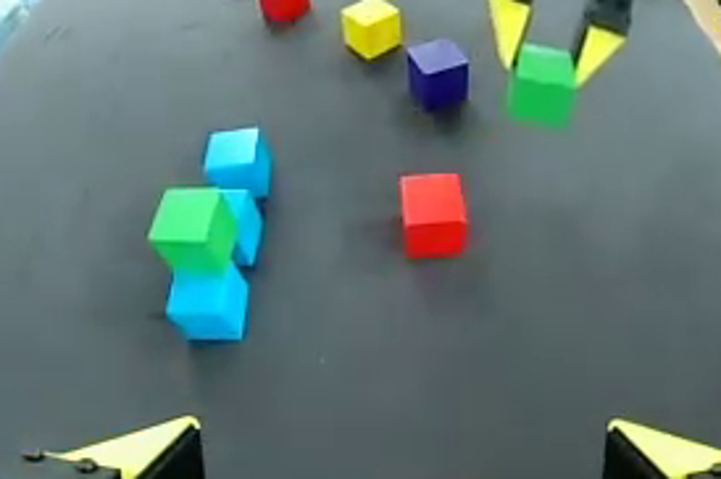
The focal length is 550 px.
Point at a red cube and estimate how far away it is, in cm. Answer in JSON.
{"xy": [432, 201], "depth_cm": 27.3}
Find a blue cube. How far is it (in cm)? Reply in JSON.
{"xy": [238, 156], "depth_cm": 29.8}
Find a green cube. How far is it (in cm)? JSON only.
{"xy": [193, 230], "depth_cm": 23.6}
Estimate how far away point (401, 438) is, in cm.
23.6
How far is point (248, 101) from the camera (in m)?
0.37
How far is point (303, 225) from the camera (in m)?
0.31
